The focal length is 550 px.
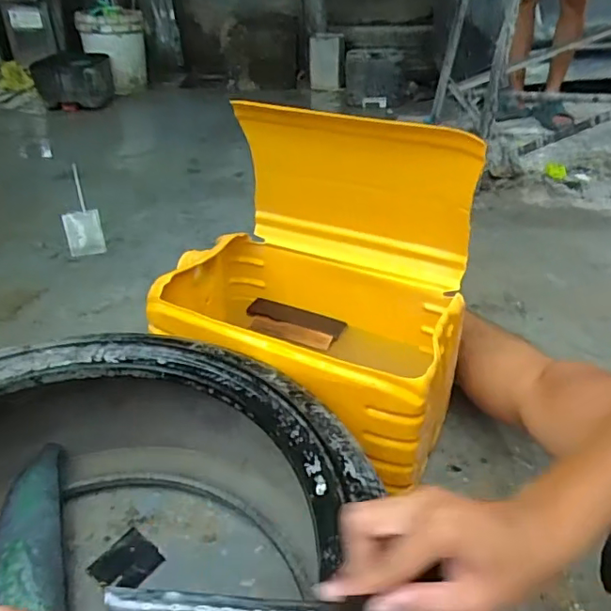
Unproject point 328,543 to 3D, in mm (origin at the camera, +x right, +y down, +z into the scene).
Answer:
(19, 194, 446)

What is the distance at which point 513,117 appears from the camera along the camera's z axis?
6.975ft

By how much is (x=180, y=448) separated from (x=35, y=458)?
7.41 inches

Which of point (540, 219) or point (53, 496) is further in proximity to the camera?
point (540, 219)

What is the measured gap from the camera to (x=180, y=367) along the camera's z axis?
0.621 metres

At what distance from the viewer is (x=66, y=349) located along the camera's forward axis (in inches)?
24.75

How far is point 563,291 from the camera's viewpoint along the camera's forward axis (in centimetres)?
117.5

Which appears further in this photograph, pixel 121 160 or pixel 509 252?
pixel 121 160

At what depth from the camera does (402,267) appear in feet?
2.590

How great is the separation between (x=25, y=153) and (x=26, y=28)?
0.731m

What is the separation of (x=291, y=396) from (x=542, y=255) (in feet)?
3.082

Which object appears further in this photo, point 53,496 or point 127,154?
point 127,154

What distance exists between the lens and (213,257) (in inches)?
31.32

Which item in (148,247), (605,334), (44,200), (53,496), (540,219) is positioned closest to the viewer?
(53,496)

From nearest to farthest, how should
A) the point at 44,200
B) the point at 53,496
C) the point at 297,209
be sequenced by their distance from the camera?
the point at 53,496 → the point at 297,209 → the point at 44,200

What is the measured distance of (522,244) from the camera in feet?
4.359

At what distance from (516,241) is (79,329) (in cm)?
101.6

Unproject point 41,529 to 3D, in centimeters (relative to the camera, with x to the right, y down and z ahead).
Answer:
(-30.9, 26.2, 64.2)

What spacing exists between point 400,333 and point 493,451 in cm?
21.6

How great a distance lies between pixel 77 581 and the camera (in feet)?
2.092

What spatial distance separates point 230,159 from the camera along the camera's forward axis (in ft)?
5.934

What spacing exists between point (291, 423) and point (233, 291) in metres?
0.424

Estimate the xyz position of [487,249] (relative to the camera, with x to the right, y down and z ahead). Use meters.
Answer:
(0.428, -0.132, 1.291)
